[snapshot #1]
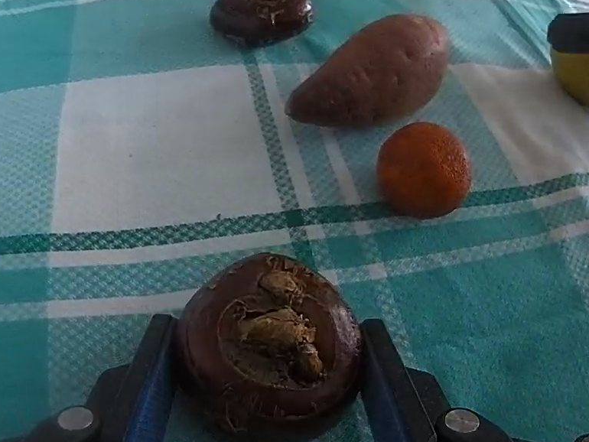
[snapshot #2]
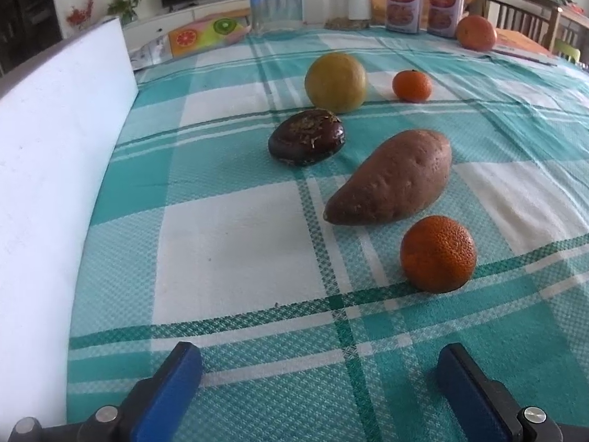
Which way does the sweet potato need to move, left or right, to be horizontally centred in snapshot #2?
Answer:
Left
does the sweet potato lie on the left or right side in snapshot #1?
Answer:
Right
